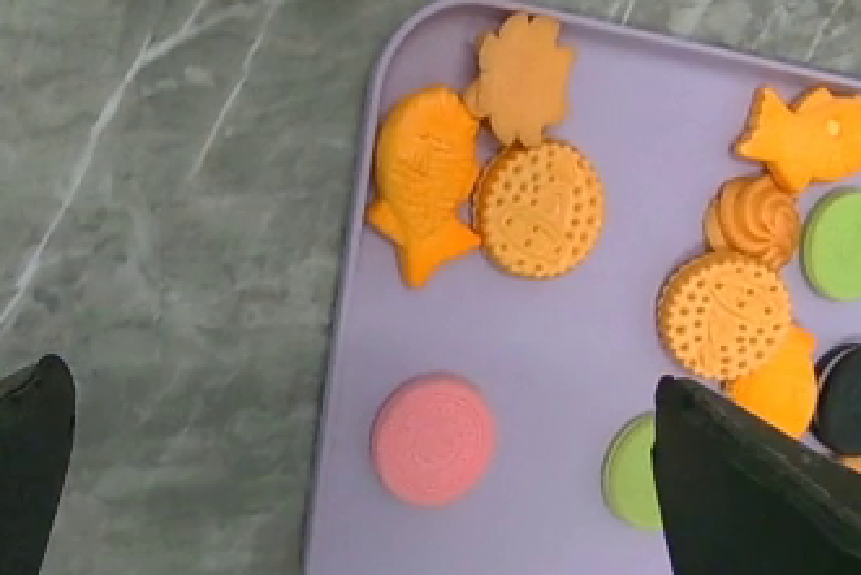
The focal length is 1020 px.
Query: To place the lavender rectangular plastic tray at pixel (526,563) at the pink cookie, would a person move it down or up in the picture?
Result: up
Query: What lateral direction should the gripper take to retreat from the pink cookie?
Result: left
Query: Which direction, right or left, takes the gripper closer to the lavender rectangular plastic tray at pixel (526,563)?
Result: right
